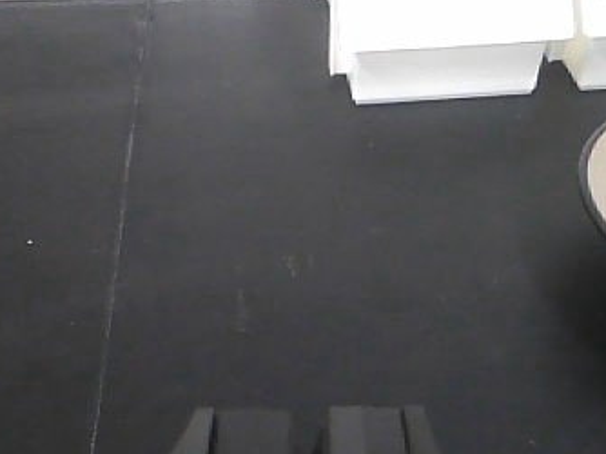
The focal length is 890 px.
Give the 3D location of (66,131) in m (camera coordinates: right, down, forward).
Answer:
(-0.161, -0.065, 0.617)

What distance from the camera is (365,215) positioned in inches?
20.98

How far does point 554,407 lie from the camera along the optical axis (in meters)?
0.411

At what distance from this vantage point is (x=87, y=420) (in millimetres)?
414

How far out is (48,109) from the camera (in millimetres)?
640

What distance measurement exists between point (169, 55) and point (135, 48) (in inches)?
1.22

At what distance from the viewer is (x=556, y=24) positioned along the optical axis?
593 millimetres

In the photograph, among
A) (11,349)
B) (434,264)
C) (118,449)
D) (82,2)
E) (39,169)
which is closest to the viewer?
(118,449)

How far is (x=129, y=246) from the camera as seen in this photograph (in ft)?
1.689

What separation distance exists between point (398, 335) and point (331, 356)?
3.7 cm

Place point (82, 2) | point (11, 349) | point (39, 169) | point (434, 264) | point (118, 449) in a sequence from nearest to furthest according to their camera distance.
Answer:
point (118, 449), point (11, 349), point (434, 264), point (39, 169), point (82, 2)

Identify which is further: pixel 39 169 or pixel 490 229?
pixel 39 169

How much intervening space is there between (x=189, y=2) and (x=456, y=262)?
0.395 metres

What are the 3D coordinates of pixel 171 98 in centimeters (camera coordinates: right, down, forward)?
(-9.4, -9.1, 64.8)

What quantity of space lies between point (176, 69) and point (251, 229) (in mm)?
209

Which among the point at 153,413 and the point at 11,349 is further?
the point at 11,349

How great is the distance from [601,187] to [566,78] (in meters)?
0.210

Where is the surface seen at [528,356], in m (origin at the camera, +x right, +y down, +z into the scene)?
(0.110, 0.064, 0.438)

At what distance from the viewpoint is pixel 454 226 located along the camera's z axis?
0.523 metres

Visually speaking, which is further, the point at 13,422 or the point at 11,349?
the point at 11,349

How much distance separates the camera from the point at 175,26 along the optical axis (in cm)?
74.1

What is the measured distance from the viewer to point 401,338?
0.450 meters

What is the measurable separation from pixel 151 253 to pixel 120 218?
0.040 meters
